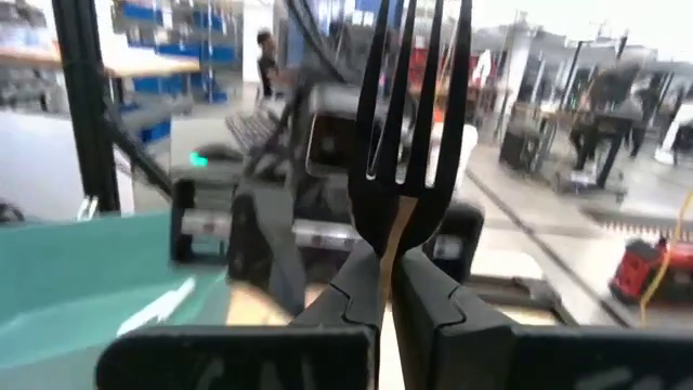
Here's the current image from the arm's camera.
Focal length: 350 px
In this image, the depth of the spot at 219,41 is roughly 4.46m.
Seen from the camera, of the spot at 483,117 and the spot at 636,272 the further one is the spot at 483,117.
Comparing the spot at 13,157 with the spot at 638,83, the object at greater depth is the spot at 638,83.
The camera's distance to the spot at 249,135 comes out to 1.05m.
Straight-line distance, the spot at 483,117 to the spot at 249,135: 4.44m.
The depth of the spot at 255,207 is 0.18m.
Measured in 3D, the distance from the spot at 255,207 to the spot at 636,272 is 2.58m.
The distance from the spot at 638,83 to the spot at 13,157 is 5.41m.
